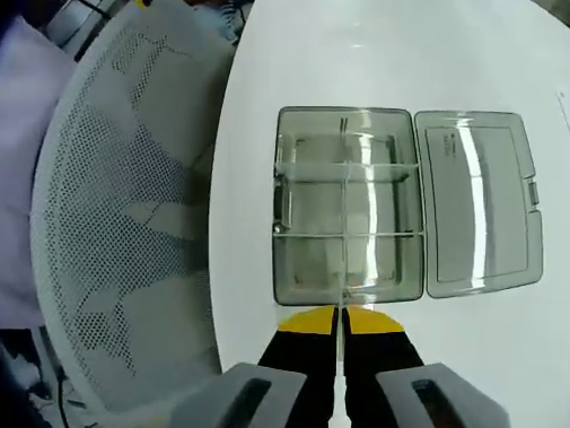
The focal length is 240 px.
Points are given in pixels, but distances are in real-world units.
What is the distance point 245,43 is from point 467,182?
320mm

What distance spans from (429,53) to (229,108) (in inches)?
10.78

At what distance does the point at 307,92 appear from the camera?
239 mm

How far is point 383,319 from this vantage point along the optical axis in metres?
0.09

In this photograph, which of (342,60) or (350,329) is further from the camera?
(342,60)

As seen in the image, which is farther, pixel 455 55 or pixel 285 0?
pixel 285 0

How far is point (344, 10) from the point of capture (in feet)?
0.82

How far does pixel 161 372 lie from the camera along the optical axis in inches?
6.91

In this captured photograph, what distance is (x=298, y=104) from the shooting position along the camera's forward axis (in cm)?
23.9

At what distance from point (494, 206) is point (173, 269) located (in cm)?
32.8

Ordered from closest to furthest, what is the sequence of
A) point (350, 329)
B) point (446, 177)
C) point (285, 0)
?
point (350, 329) → point (446, 177) → point (285, 0)

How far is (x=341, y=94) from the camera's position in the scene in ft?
0.77

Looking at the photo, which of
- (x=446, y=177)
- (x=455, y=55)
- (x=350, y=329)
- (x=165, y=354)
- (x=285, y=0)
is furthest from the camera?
(x=285, y=0)

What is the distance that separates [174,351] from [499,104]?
50.4cm

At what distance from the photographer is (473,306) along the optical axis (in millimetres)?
183

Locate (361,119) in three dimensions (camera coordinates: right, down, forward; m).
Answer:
(0.067, -0.085, 0.193)

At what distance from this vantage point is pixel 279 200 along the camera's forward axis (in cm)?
18.7

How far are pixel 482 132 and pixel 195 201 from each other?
31.5 centimetres

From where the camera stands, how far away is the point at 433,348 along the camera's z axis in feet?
0.61

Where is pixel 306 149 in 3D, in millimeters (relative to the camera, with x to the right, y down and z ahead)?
(20, -64, 229)

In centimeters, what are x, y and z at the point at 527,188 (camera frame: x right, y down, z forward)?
(20.9, -2.0, 12.5)

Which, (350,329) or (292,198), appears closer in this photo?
(350,329)

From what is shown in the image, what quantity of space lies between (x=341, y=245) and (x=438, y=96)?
213 millimetres
